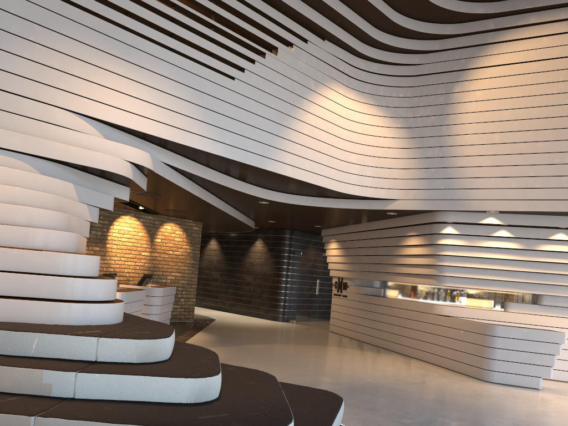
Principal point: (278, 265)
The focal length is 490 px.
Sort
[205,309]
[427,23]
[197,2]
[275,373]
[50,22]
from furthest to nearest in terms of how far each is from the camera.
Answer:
[205,309]
[427,23]
[275,373]
[197,2]
[50,22]

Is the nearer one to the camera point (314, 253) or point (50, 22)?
point (50, 22)

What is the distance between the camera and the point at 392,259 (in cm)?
1009

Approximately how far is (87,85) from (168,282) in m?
7.17

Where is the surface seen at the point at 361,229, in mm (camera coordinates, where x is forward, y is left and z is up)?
(11131, -1890, 819)

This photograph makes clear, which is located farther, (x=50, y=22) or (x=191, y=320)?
(x=191, y=320)

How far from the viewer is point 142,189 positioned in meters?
6.40

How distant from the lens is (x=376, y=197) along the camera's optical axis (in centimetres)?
858

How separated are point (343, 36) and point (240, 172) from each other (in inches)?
111

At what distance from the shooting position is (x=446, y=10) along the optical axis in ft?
25.3

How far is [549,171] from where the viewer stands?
291 inches

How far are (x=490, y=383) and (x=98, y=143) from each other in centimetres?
656

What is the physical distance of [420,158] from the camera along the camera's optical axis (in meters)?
8.39

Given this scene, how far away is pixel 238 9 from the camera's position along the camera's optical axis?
652cm

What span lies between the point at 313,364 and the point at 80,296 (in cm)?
484

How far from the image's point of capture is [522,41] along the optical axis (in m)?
7.66

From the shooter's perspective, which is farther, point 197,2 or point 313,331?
point 313,331

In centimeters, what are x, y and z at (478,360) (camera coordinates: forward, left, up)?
(787, -322, -152)

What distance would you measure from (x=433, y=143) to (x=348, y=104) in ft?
5.22

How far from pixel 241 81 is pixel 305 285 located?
8088 millimetres

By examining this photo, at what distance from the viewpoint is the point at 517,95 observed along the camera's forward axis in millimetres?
7679

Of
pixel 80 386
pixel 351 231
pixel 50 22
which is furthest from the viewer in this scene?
pixel 351 231

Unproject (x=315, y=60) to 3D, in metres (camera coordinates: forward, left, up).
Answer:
(7.71, -0.59, 3.24)
